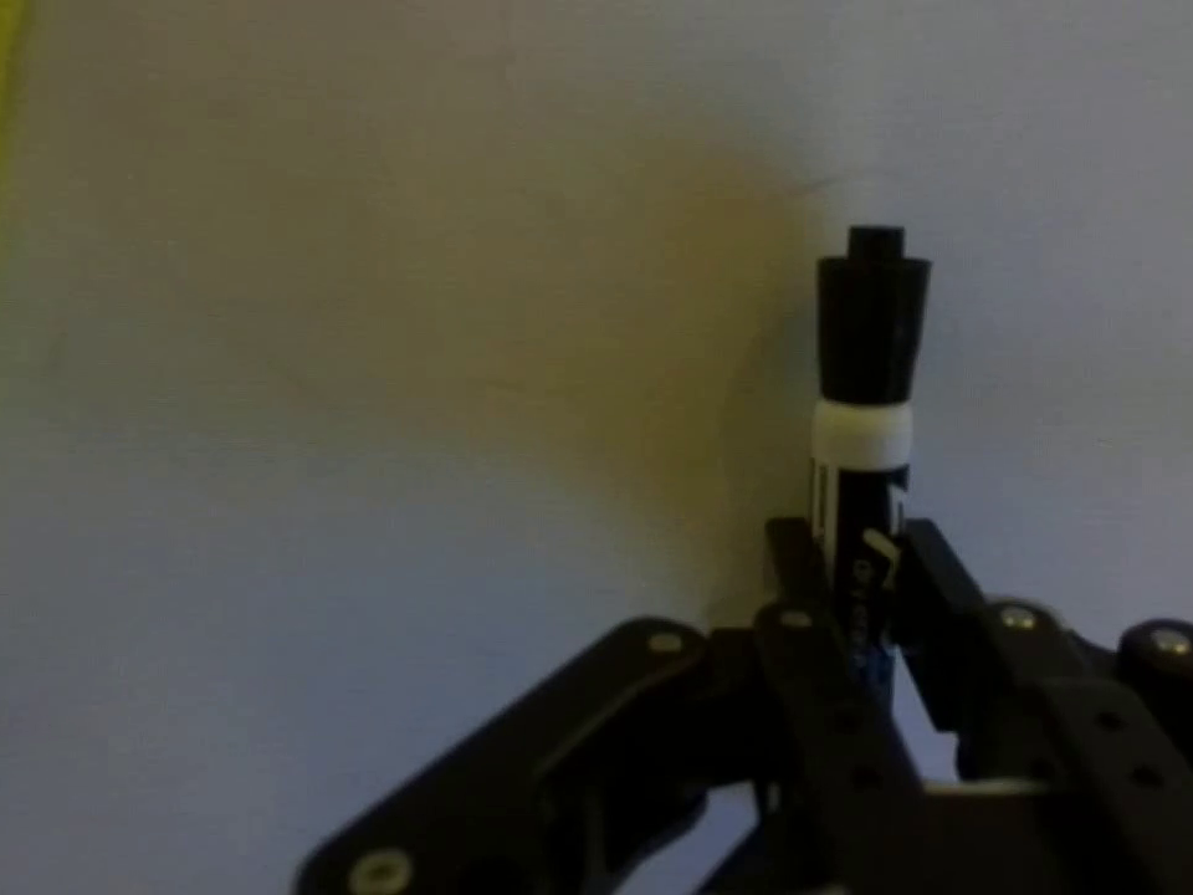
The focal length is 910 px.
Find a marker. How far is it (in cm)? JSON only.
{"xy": [865, 438], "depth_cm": 14.9}
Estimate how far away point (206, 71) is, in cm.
15.4
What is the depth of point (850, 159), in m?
0.16
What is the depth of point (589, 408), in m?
0.17
